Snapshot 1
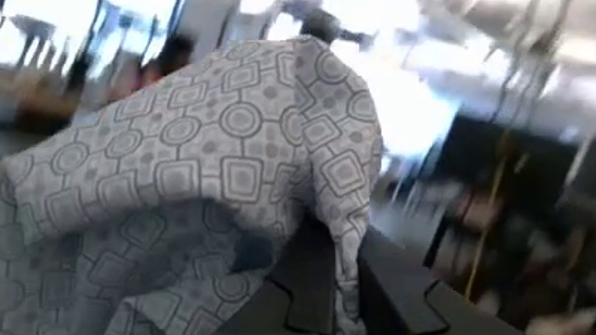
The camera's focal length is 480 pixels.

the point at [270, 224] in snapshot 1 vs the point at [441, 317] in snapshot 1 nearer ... point at [441, 317] in snapshot 1
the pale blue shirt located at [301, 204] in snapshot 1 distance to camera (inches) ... 3.9
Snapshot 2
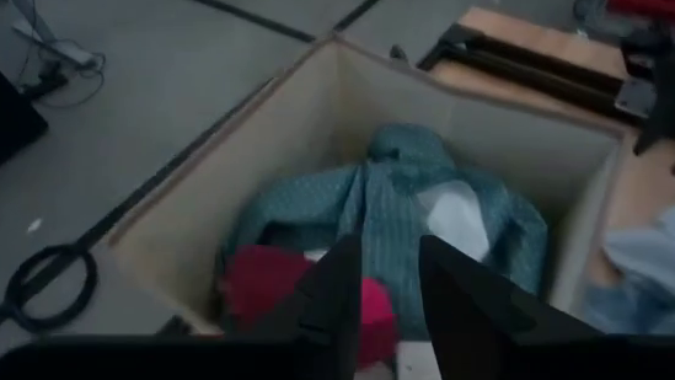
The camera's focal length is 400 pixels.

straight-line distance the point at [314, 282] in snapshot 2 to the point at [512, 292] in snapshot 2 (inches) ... 1.4
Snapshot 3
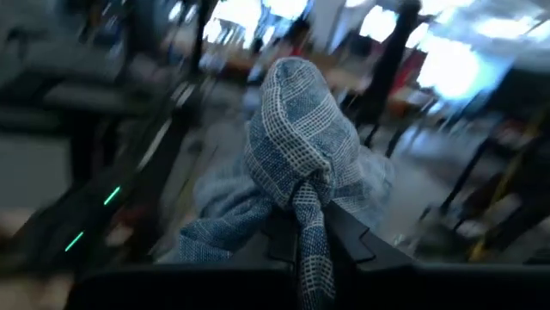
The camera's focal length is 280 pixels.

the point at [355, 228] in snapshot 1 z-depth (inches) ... 3.6
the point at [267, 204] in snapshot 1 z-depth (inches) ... 3.7
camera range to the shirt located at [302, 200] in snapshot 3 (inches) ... 3.4
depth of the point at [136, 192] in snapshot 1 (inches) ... 3.8
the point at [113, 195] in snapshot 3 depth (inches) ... 17.7
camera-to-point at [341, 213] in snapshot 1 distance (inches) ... 3.6
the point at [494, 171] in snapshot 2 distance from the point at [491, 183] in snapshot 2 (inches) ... 2.1
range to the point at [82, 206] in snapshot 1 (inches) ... 3.9
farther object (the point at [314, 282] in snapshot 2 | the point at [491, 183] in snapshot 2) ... point at [491, 183] in snapshot 2
